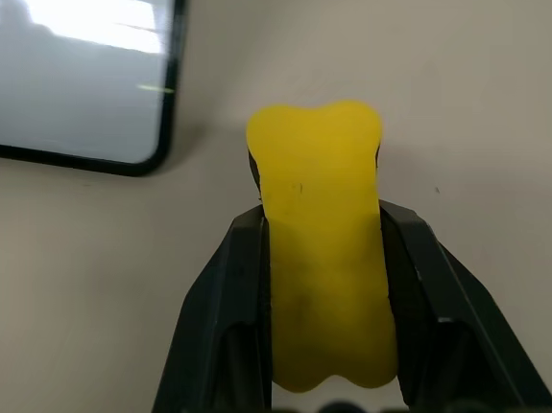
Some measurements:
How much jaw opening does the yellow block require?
2.5 cm
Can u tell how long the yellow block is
6.0 cm
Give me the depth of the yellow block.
9.2 cm
